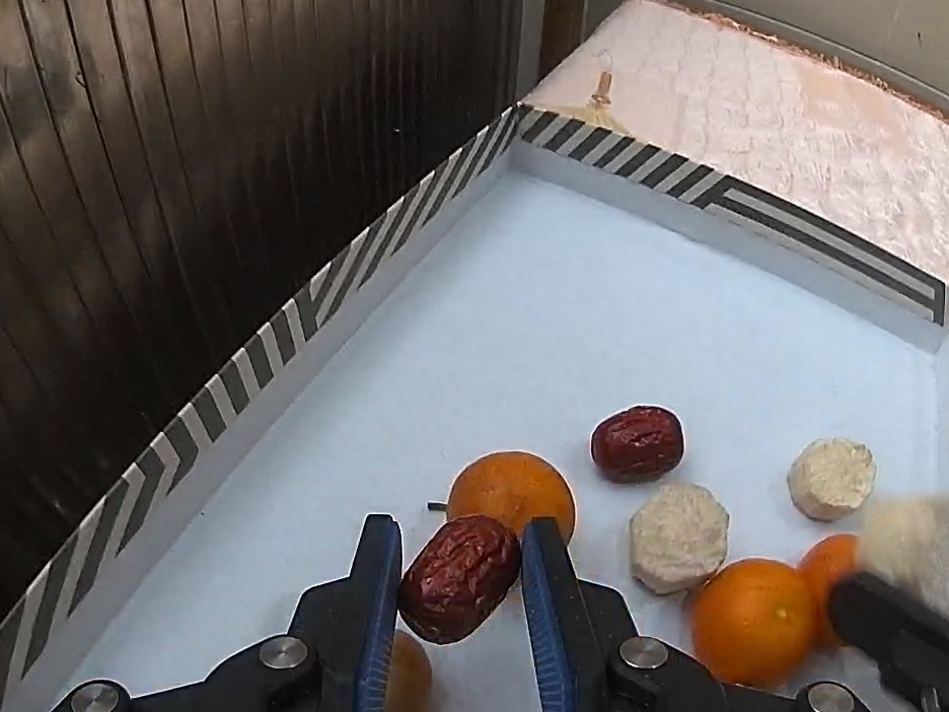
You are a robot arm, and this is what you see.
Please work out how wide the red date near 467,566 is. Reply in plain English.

The true width of the red date near 467,566 is 0.018 metres.

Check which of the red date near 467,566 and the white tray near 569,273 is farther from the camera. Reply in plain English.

Of the red date near 467,566 and the white tray near 569,273, the one farther from the camera is the white tray.

